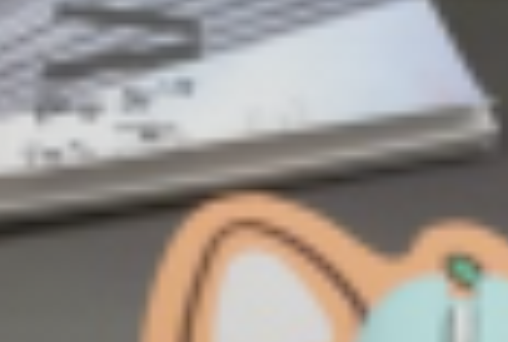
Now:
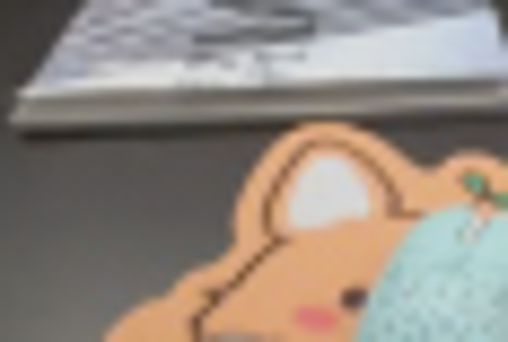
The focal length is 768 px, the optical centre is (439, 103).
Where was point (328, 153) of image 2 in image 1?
[252, 248]
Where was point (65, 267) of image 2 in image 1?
out of view
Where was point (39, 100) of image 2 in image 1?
out of view
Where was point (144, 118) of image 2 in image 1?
out of view
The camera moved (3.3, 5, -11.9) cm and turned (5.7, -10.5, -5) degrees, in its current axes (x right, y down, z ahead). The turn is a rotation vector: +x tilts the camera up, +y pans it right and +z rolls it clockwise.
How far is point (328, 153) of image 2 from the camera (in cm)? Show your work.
Same point in image 1: (252, 248)
Lens distortion: too large to triangulate
Depth by eye ≈ 39.7 cm
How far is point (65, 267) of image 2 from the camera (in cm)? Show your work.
Same point in image 1: out of view, so can't triangulate
Depth by eye ≈ 32.4 cm
